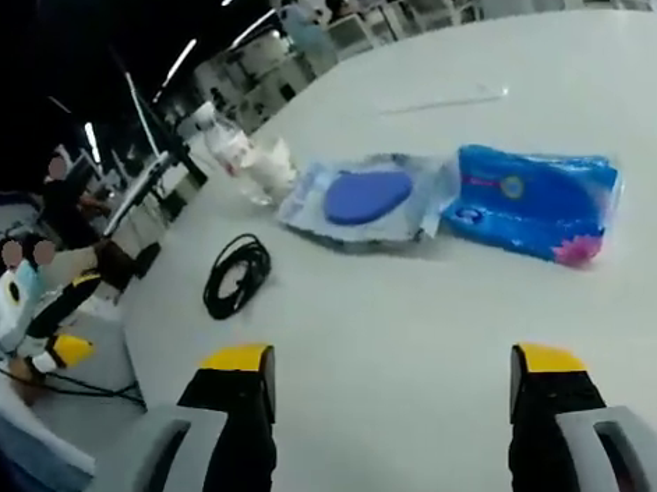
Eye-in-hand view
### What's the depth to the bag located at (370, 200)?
11.4 inches

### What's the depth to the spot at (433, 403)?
5.9 inches

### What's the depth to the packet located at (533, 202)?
6.9 inches

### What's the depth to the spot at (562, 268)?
5.8 inches

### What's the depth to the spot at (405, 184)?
10.9 inches

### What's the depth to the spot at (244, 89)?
191.3 inches

